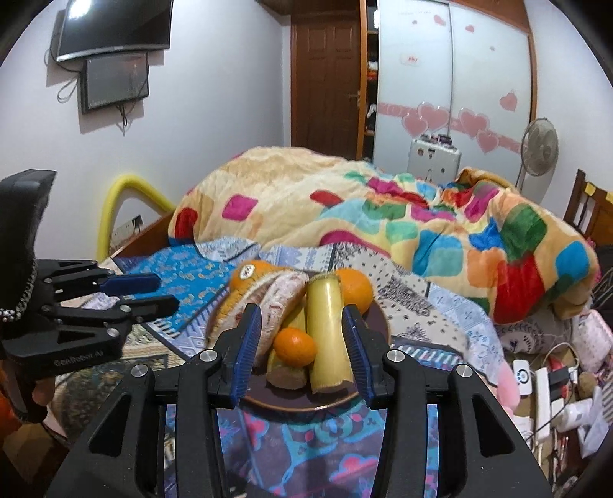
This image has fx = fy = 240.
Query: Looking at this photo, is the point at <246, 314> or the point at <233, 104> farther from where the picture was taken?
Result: the point at <233, 104>
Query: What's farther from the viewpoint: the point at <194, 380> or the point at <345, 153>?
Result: the point at <345, 153>
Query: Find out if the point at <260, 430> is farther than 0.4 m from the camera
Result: no
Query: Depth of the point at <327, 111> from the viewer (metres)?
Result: 2.24 m
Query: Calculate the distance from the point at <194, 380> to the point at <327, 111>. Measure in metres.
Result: 2.71 m
